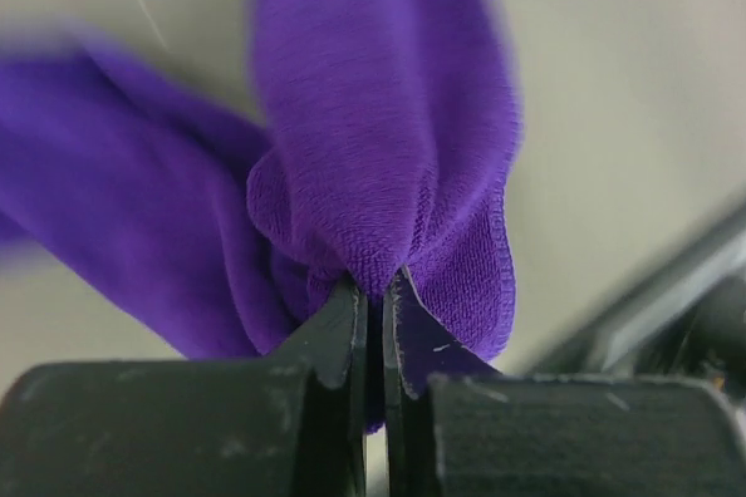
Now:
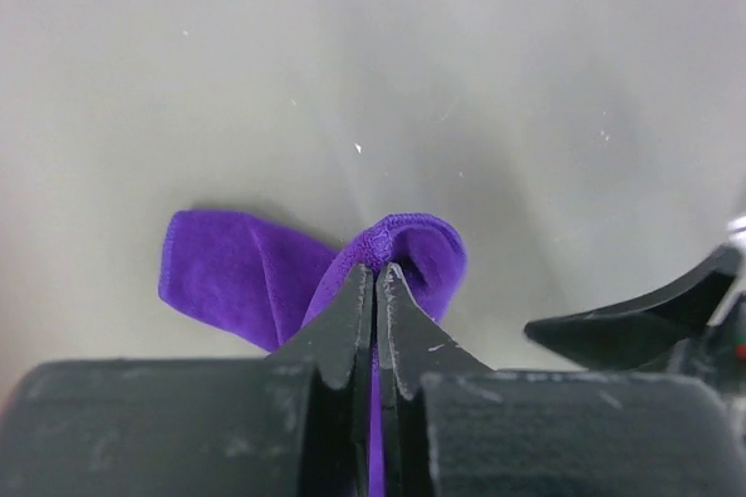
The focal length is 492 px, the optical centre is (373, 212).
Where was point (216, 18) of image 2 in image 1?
out of view
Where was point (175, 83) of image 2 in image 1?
out of view
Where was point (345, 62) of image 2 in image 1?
out of view
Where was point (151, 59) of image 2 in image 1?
out of view
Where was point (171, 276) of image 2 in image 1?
out of view
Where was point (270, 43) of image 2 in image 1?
out of view
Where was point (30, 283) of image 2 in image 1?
out of view
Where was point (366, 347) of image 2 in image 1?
on the gripper
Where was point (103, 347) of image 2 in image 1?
out of view
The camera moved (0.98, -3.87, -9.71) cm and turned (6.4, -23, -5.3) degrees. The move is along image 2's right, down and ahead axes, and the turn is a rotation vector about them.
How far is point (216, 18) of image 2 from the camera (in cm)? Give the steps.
Match in image 1: out of view, so can't triangulate
Estimated depth ≈ 36.9 cm
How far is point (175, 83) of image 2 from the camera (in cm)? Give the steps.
Match in image 1: out of view, so can't triangulate
Estimated depth ≈ 36.9 cm
